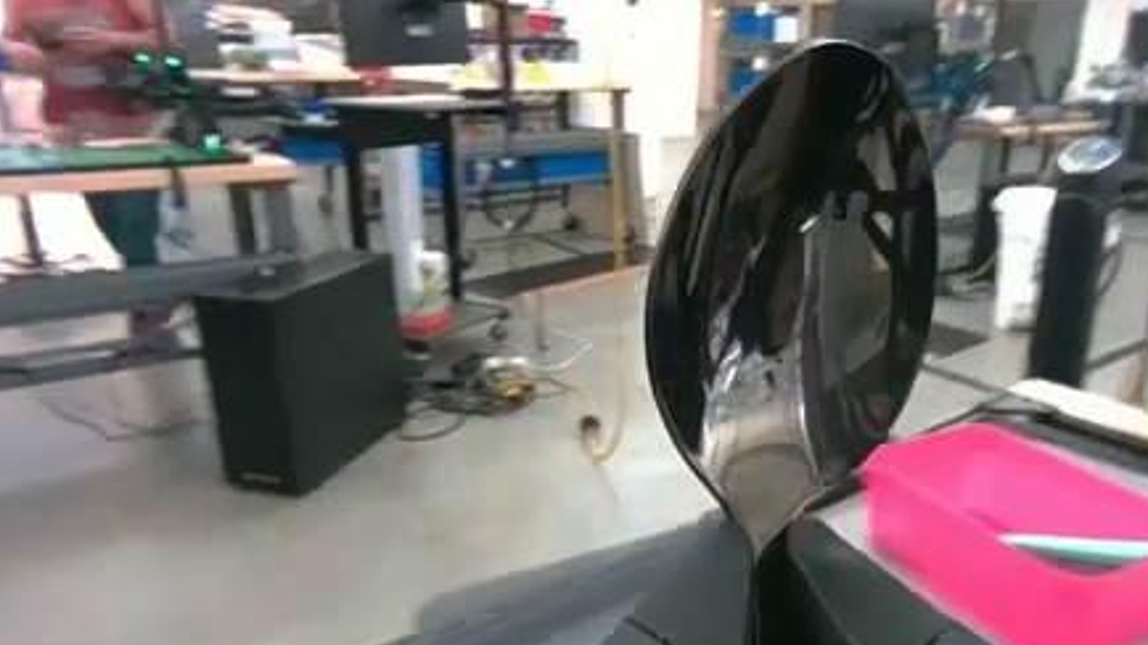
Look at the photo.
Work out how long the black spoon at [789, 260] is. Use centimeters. That's around 5.4 cm.
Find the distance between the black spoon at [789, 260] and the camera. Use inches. It's 4.0 in away.
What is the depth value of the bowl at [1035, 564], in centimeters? The camera is 47.1 cm from the bowl at [1035, 564].
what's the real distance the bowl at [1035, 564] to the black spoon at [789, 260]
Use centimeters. ~42.6 cm
